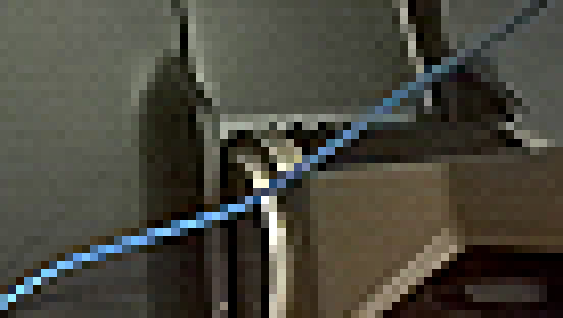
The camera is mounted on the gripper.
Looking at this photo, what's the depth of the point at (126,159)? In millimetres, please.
Approximately 403 mm
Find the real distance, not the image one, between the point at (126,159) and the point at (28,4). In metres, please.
Approximately 0.105 m
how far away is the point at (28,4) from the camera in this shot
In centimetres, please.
Approximately 40.0 cm
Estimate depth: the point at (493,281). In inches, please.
Approximately 12.5 in
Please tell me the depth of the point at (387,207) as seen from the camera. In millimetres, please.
Approximately 303 mm
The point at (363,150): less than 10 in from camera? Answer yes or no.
No
